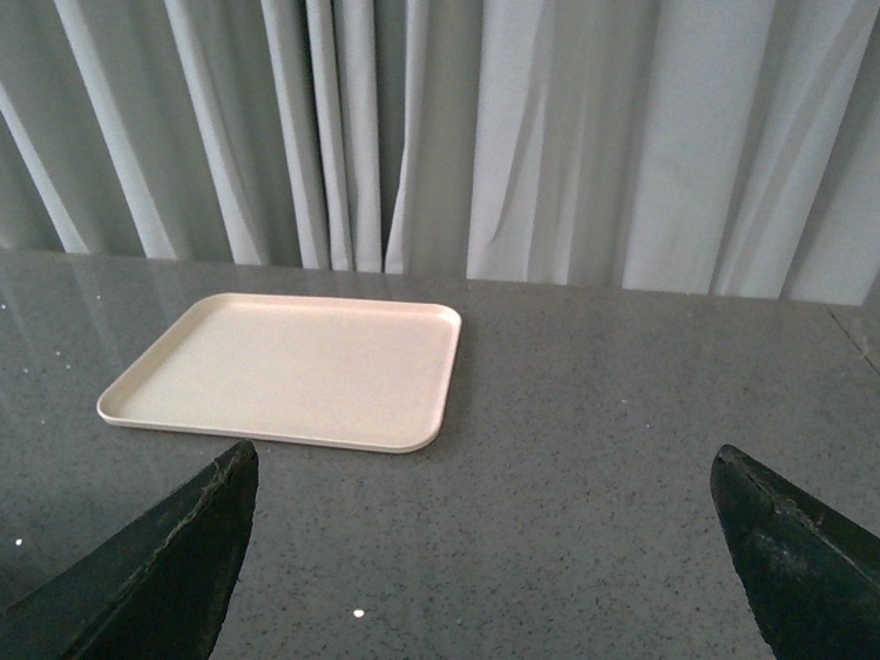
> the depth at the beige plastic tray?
roughly 52.6 cm
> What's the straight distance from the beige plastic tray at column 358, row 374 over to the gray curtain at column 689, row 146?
roughly 39.9 cm
